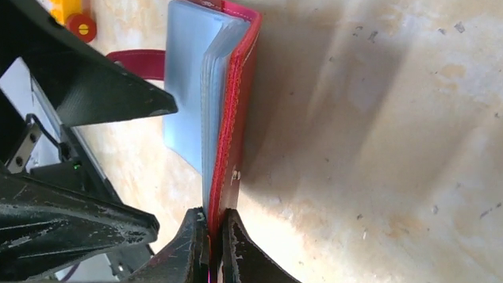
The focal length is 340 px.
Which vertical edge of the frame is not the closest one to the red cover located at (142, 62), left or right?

Right

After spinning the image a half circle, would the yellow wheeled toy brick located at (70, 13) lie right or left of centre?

Right

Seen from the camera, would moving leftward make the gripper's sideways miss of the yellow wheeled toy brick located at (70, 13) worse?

No

